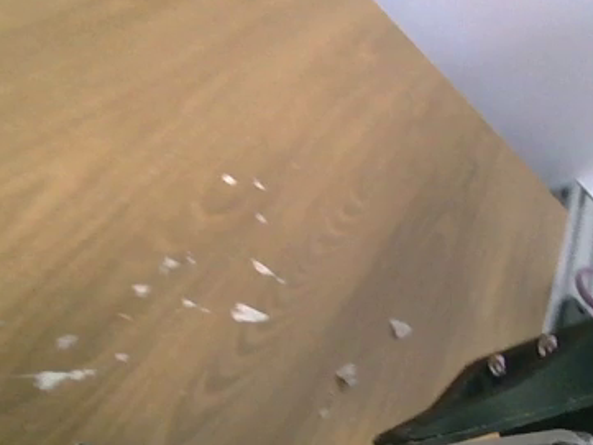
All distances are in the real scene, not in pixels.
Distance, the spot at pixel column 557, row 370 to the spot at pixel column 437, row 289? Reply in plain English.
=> It's about 31.4 centimeters.
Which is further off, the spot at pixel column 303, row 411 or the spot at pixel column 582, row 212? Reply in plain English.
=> The spot at pixel column 582, row 212 is deeper.
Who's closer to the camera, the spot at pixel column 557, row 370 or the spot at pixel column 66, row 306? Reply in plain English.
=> The spot at pixel column 557, row 370.
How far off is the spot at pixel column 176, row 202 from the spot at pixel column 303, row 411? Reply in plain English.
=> Best guess: 13.6 centimeters.
